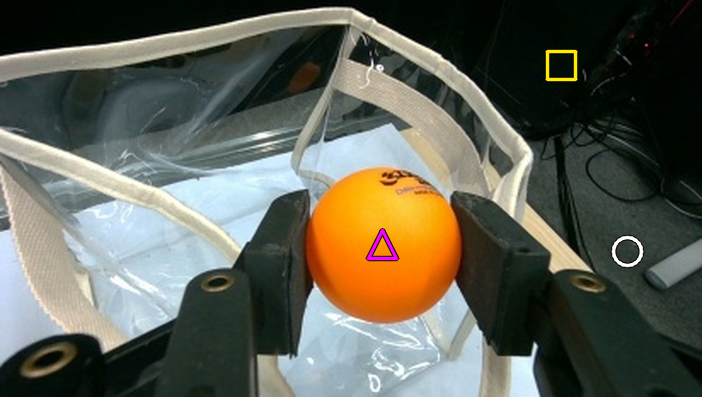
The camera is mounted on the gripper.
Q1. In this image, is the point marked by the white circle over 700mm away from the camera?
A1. yes

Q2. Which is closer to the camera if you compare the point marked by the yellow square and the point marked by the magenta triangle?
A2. the point marked by the magenta triangle

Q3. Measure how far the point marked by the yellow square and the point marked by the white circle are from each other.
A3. 672mm

